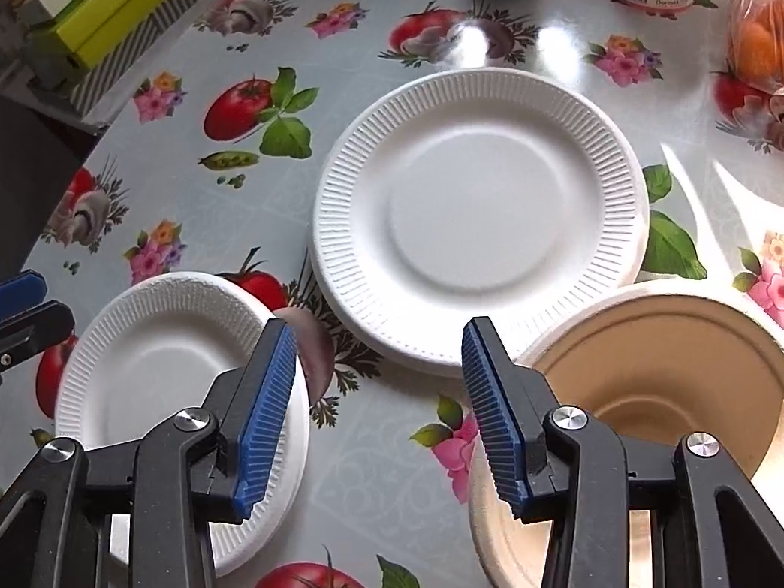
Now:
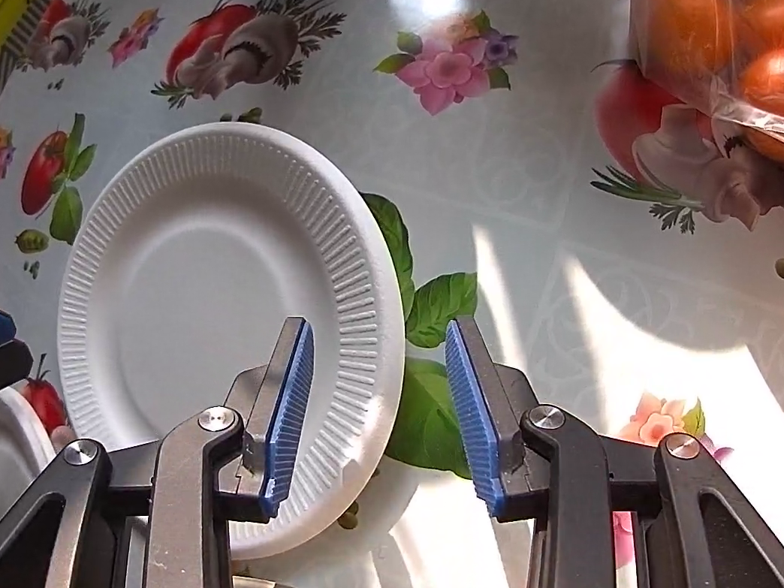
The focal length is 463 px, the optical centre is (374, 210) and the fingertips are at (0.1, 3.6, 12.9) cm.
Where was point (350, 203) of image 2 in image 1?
[605, 118]
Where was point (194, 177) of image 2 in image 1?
[472, 99]
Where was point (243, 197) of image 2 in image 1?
[517, 116]
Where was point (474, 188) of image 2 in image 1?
[656, 125]
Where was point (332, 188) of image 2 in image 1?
[595, 112]
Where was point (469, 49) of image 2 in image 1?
[634, 57]
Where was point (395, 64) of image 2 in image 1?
[591, 59]
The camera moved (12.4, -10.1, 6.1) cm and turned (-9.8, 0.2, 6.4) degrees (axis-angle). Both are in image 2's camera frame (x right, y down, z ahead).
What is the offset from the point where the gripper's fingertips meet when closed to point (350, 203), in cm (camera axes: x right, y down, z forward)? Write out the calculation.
Same point in image 1: (605, 118)
Lens distortion: too large to triangulate
Depth: about 15.3 cm
Right of the camera = (x - centre x) * depth / focal length = (350 - 374) * 15.3 / 463 = -0.8 cm
Down from the camera = (y - centre y) * depth / focal length = (203 - 210) * 15.3 / 463 = -0.2 cm
Offset = (right, down, depth) - fingertips = (-0.8, -0.2, 15.3) - (0.1, 3.6, 12.9) = (-0.9, -3.8, 2.4) cm
Would closing now pinch that exact spot? no
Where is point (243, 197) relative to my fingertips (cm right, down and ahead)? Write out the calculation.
Same point in image 1: (517, 116)
Lens distortion: small
Corrected for the turn = (517, 116) rotated by (9.8, -0.2, -6.4) degrees = (506, 13)
Parallax in x = 506 - 243 = 263 px
Pixels from centre = 506 - 374 = 132 px
Depth = (focal length * move right - pixels from centre * move ahead) / parallax = (463 * 12.4 - 132 * 6.1) / 263 = (5741.2 - 805.2) / 263 = 4936 / 263 = 18.8 cm
Right of the camera: about -5.5 cm
Down from the camera: about -0.5 cm
Offset = (right, down, depth) - fingertips = (-5.5, -0.5, 18.8) - (0.1, 3.6, 12.9) = (-5.6, -4.1, 5.9) cm
Would closing now pinch that exact spot? no
